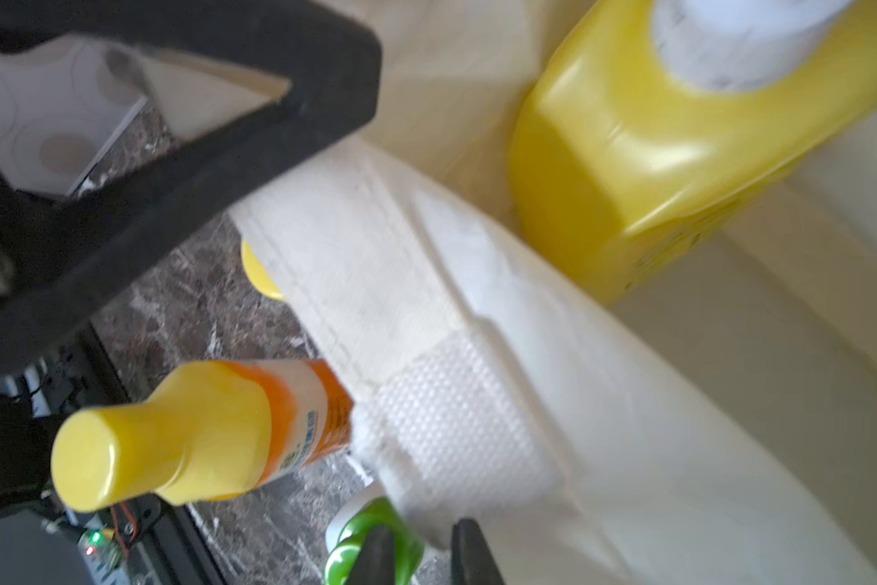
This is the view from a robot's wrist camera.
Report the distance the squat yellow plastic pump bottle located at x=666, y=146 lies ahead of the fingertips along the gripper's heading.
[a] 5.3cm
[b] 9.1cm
[a]
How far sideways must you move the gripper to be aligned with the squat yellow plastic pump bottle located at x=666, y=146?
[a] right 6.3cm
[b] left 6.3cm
[a]
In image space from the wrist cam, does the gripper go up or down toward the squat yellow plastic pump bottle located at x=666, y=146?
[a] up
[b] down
[a]
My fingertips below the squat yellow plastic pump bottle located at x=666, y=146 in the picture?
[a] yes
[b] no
[a]
